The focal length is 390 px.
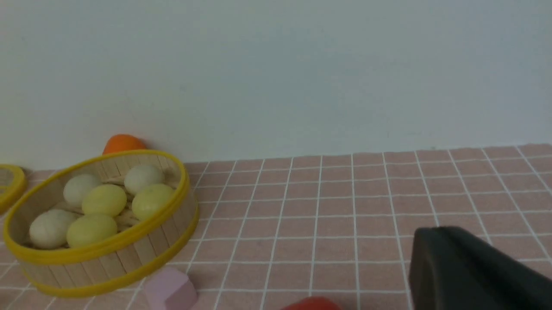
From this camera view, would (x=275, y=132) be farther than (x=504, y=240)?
Yes

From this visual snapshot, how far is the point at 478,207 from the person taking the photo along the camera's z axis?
1.538 ft

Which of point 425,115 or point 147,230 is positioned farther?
point 425,115

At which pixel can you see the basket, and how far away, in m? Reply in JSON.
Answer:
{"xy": [107, 247], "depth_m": 0.411}

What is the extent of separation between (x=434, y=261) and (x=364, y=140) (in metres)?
0.520

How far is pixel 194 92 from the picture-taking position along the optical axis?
589 millimetres

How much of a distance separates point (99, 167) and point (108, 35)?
0.188m

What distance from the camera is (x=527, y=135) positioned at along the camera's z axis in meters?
0.564

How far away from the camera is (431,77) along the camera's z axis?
53.6 cm

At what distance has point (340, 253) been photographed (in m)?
0.437

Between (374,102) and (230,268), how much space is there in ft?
1.012

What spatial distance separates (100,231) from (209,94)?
0.250 metres

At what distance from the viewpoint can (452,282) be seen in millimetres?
86

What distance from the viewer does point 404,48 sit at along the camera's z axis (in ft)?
1.705

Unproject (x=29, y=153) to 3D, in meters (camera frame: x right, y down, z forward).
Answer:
(-0.446, -0.016, 0.689)

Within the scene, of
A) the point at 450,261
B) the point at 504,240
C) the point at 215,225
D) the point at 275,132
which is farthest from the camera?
the point at 275,132

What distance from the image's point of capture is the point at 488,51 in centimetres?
51.0

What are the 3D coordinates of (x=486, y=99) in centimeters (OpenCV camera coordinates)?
(27.9, -8.7, 54.4)
